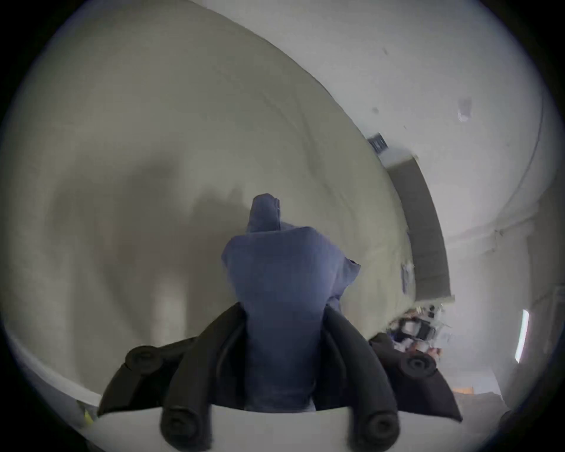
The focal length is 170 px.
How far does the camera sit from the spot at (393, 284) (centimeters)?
Depth: 51.0 cm.
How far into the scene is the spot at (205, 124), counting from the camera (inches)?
The depth is 7.0 in.
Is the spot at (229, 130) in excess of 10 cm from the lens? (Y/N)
Y
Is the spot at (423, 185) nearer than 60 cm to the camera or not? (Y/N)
N
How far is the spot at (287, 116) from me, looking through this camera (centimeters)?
Looks like 30.2 cm.
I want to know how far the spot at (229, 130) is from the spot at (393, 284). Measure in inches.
About 26.4 in, straight-line.
